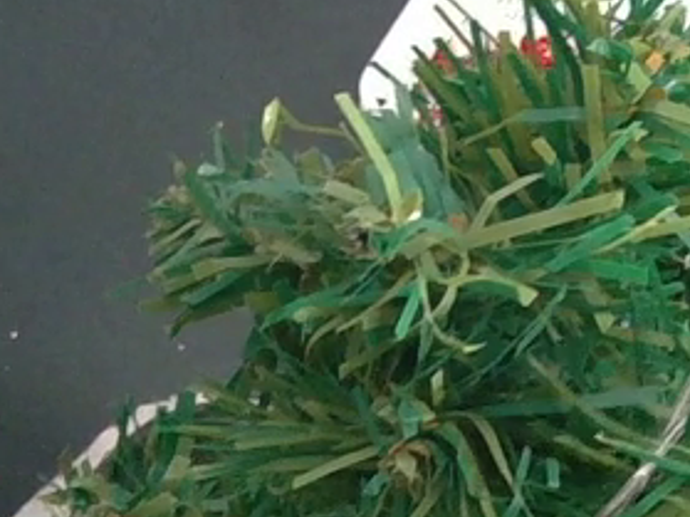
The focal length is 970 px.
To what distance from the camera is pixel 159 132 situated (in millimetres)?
381

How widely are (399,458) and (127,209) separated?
0.267 metres

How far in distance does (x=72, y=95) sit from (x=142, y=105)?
0.089 feet

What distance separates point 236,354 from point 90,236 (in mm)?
65

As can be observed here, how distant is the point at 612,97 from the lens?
114mm

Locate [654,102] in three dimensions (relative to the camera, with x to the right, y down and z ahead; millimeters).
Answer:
(37, -19, 114)

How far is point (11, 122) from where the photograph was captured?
34.1 cm

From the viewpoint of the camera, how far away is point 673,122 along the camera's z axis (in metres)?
0.114

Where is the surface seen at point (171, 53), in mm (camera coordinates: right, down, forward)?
(-67, -81, 402)

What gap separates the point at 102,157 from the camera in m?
0.359

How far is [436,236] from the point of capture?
3.99 inches

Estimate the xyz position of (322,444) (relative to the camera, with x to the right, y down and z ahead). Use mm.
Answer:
(-2, 22, 115)

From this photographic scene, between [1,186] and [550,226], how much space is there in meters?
0.260

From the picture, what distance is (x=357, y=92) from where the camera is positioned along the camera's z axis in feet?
1.547

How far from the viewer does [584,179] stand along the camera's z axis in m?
0.110

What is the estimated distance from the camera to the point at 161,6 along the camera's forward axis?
0.409 meters

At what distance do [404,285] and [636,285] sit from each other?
27 millimetres
